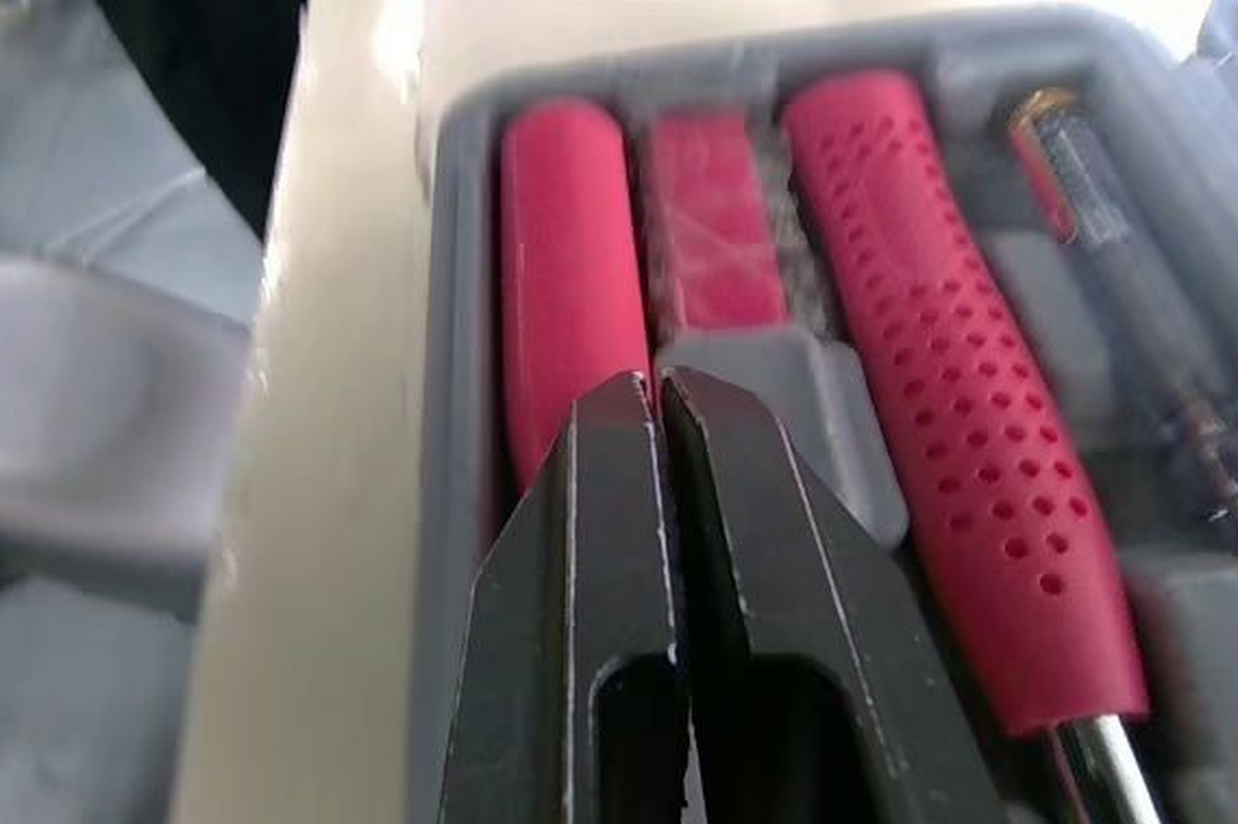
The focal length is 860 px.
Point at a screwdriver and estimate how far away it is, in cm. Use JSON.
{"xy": [1012, 542], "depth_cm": 9.9}
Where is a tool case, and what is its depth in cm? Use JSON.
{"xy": [834, 672], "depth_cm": 5.5}
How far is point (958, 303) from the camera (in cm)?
11.8
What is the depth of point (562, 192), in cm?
12.9
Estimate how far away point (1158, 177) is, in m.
0.12
